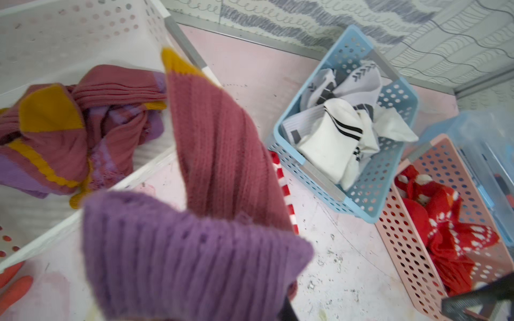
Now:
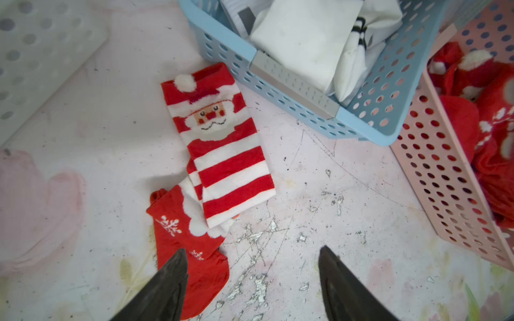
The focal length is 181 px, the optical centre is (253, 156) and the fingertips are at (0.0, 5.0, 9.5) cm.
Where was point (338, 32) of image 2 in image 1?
[345, 153]
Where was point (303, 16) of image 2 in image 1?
[327, 143]
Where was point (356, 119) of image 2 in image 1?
[353, 202]
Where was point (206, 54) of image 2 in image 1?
[268, 147]
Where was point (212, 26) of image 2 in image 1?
[280, 139]
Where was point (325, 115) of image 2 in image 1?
[337, 199]
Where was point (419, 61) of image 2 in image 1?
[390, 175]
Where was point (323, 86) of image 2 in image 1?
[335, 180]
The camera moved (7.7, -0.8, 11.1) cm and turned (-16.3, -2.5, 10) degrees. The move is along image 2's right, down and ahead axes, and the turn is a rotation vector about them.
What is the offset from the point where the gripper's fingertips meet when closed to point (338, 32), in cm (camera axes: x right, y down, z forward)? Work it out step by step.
Match in image 1: (345, 153)
Lens distortion: small, but non-square pixels can throw off triangulation
Depth ≈ 16.1 cm
Right of the camera ≈ 7.6 cm
Down from the camera ≈ -10.4 cm
From the fingertips = (right, down, depth) - fingertips = (7.6, -10.4, 16.1) - (0.0, 5.0, 9.5) = (7.6, -15.4, 6.6) cm
Between the fingers? no
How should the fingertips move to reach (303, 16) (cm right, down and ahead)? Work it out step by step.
Match in image 1: (327, 143)
Lens distortion: small, but non-square pixels can throw off triangulation
Depth ≈ 15.5 cm
Right of the camera ≈ 4.4 cm
Down from the camera ≈ -11.3 cm
From the fingertips = (right, down, depth) - fingertips = (4.4, -11.3, 15.5) - (0.0, 5.0, 9.5) = (4.4, -16.3, 6.0) cm
Between the fingers? no
